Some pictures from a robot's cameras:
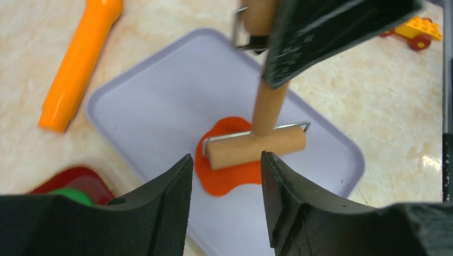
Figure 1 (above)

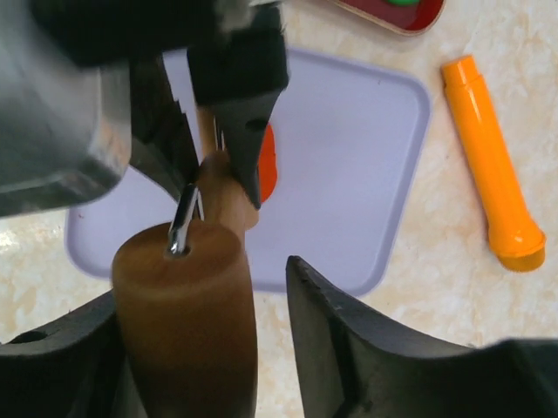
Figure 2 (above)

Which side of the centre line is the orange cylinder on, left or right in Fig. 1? Left.
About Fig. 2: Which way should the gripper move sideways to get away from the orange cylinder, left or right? Left.
